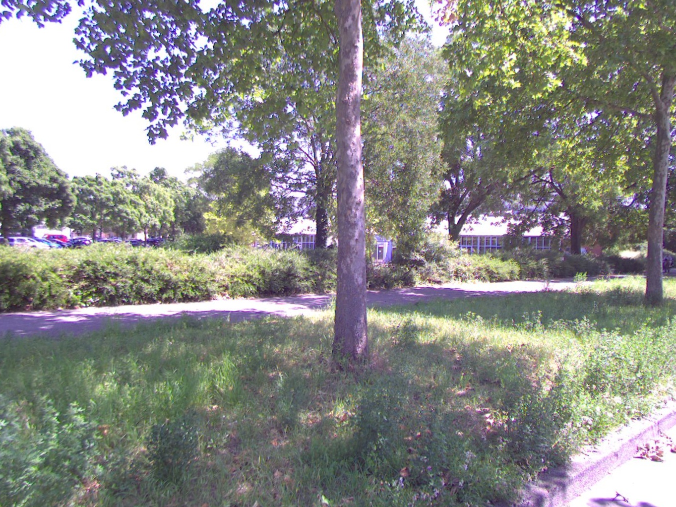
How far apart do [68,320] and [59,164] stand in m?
35.2

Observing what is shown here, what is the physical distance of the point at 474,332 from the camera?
320 inches

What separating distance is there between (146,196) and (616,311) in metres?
59.8

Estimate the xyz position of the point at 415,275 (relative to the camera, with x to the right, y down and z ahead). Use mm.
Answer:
(2853, 760, 18268)

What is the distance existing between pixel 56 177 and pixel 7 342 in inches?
1438

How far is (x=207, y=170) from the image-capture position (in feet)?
66.5

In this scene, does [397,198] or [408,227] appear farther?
[397,198]

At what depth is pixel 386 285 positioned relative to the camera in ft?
56.4

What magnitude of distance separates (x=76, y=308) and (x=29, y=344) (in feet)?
14.6

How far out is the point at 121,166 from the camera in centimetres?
6290

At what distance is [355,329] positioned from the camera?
26.3 feet

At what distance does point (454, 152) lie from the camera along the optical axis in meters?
27.2

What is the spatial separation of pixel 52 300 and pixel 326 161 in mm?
9879

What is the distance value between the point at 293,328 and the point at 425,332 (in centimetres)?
211

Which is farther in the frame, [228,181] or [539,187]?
[539,187]

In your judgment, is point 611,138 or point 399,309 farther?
point 611,138

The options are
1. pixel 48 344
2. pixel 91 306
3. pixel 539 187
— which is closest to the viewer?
pixel 48 344

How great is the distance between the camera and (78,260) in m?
10.9

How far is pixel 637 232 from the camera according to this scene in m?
43.6

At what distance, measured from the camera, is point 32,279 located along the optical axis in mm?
10037

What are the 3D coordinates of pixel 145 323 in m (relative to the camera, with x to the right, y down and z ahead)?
(-3.01, 1.04, 7.56)

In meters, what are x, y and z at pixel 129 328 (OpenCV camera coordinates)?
(-3.13, 1.08, 7.27)

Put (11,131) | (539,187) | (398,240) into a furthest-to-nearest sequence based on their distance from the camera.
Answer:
(539,187) → (11,131) → (398,240)
